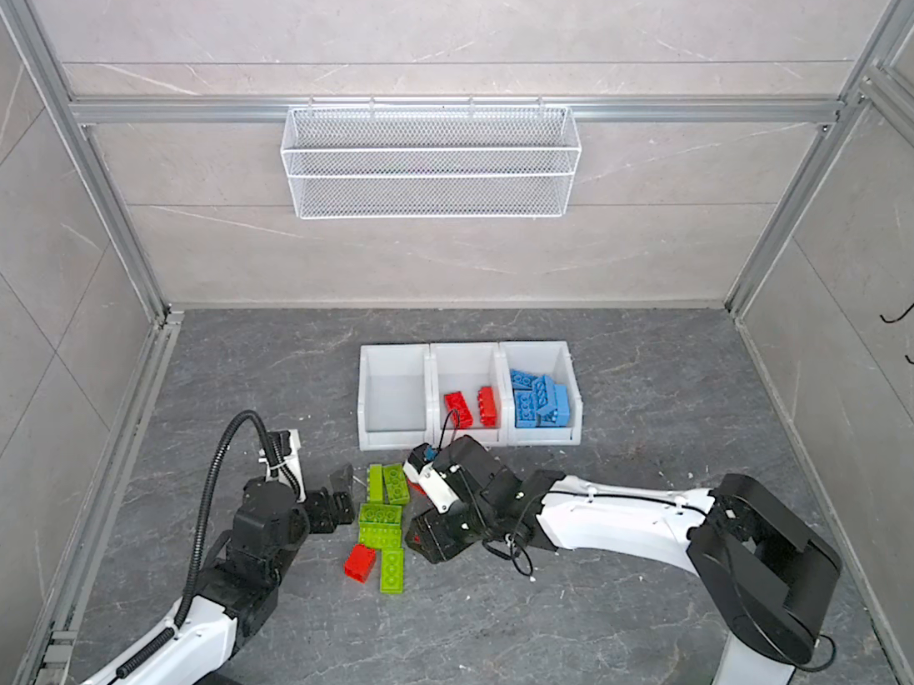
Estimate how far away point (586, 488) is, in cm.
62.2
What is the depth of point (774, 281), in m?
1.192
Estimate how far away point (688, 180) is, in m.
1.056
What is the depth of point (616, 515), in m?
0.569
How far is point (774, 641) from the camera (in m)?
0.479
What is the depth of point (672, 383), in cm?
111.7
